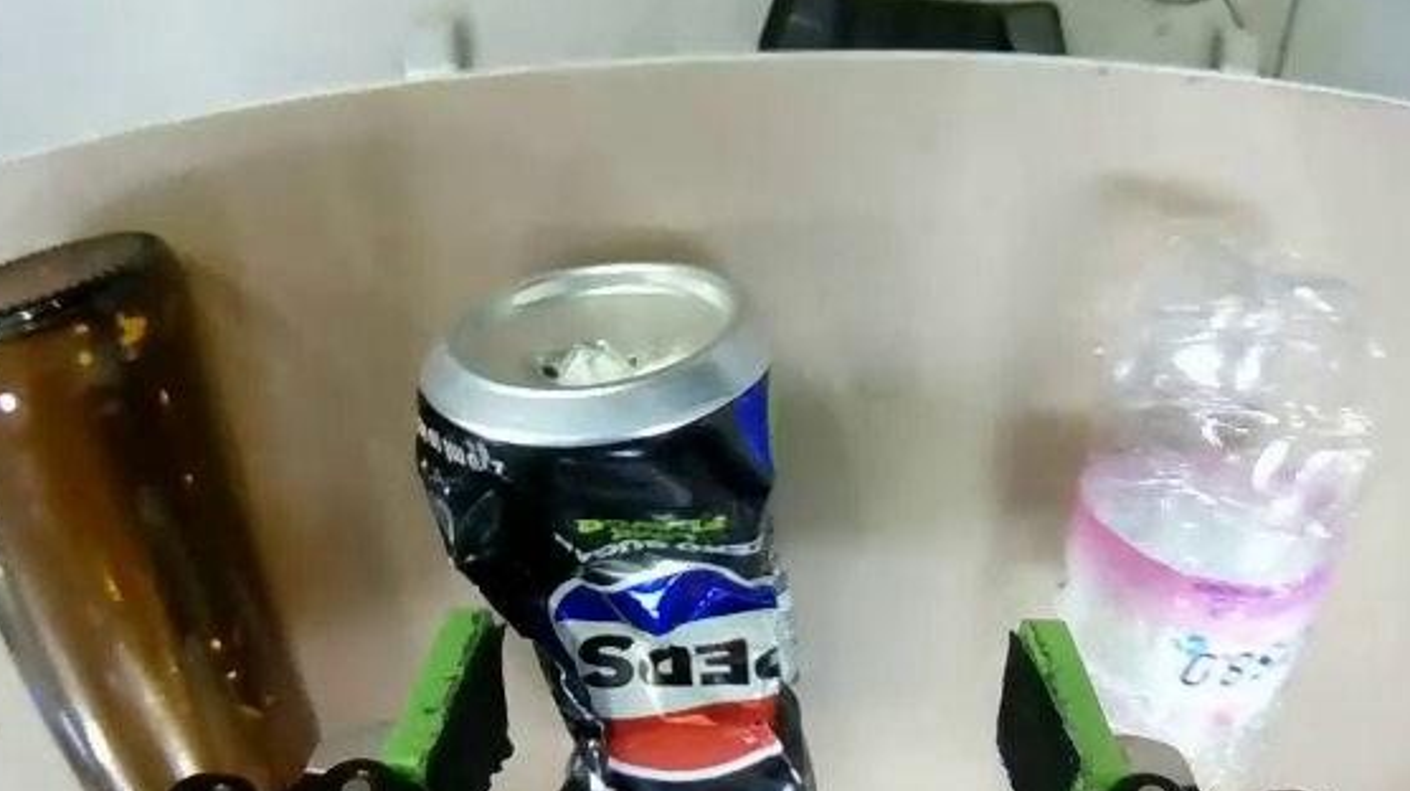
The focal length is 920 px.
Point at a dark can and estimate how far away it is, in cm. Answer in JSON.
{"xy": [630, 553], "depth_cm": 13.0}
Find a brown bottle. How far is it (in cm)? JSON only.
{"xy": [97, 526], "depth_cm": 12.2}
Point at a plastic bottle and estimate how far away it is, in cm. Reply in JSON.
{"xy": [1213, 526], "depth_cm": 13.4}
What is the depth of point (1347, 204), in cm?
15.7
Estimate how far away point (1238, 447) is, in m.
0.132
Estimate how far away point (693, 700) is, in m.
0.147
